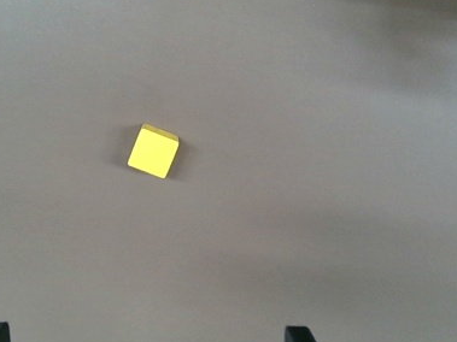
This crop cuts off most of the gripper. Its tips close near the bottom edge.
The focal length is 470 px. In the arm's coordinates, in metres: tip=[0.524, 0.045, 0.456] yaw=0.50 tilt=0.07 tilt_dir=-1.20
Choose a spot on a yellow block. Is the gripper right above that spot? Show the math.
Yellow block: pixel (153, 151)
Spot straight below the gripper: (173, 154)
Error right in the image: about -0.024 m
Error up in the image: about 0.005 m
Image right, in the arm's axes = (cos(yaw), sin(yaw)) = (cos(0.50), sin(0.50)) = (0.878, 0.479)
Image up, in the arm's axes = (-sin(yaw), cos(yaw)) = (-0.479, 0.878)
Move = error right * image right + error up * image up = -0.024 * (0.878, 0.479) + 0.005 * (-0.479, 0.878) = (-0.023, -0.007) m
Goal = tip + move = (0.524, 0.045) + (-0.023, -0.007) = (0.501, 0.038) m
Distance to move = sqrt((-0.023)^2 + (-0.007)^2) = 0.024 m
Lined up (within 0.02 m)? 0.024 >= 0.02, so no
